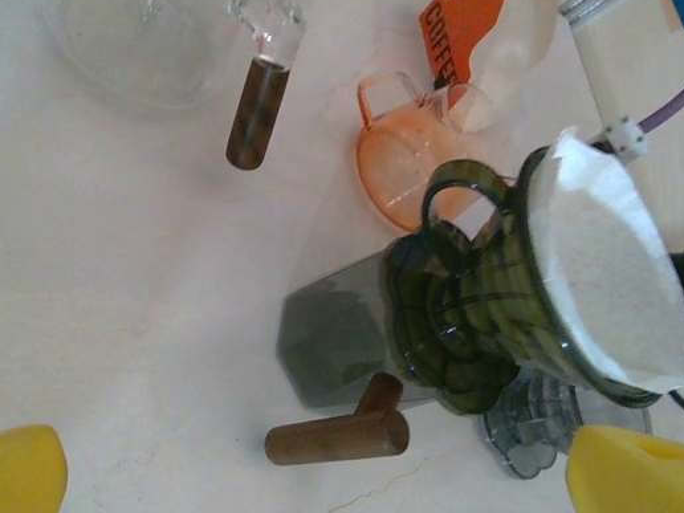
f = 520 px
Would the claim 'the wooden handle @ (336, 438) sits to the left of the dark green dripper @ (468, 313) from the camera's view' be accurate?
Options: yes | no
yes
To stop the dark green dripper @ (468, 313) from being pushed sideways into the wooden handle @ (336, 438), which side of the dark green dripper @ (468, 313) should a stopper go on, left or right, as the camera sees it?
Options: left | right
left
